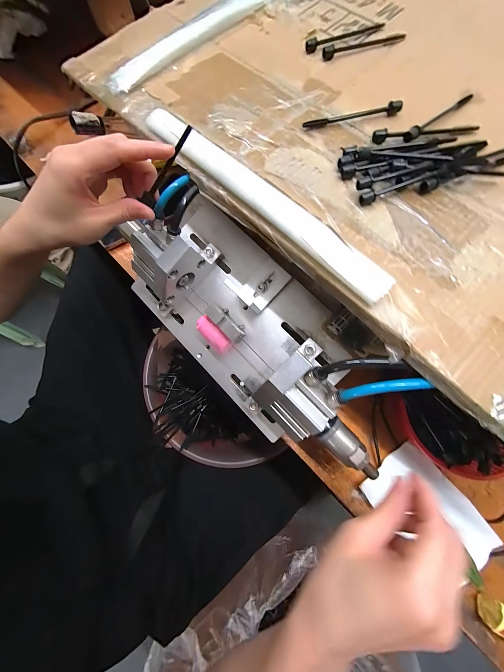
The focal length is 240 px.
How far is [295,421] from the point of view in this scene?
23.3cm

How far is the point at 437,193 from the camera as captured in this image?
0.216 metres

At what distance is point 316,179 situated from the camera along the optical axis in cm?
23.1

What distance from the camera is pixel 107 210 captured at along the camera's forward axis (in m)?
0.209

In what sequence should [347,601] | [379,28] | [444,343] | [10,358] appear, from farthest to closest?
[10,358], [379,28], [444,343], [347,601]

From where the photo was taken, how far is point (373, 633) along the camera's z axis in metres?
0.137

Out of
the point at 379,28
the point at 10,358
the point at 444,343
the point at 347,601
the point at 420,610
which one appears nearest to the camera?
the point at 420,610

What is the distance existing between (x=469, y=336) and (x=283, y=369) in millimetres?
142

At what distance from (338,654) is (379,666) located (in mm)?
538

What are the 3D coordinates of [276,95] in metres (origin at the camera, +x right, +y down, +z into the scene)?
(0.027, -0.265, 0.264)

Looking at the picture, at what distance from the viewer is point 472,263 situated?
196 mm

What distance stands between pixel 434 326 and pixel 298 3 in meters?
0.456

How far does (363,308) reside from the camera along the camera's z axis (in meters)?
0.189

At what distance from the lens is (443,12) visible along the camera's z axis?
29.4 cm

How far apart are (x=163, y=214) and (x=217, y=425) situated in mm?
389

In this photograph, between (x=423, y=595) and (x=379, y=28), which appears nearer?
(x=423, y=595)

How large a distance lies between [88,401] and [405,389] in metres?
0.542

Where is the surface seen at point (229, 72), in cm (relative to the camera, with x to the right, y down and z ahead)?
(-2.7, -30.8, 28.1)

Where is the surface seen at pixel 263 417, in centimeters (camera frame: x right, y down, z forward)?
(1.3, 9.6, 28.4)

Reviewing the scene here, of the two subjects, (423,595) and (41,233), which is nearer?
(423,595)

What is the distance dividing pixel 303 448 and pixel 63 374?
45.4 cm

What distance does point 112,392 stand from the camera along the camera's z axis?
50.0cm

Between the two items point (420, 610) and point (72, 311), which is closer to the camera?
point (420, 610)
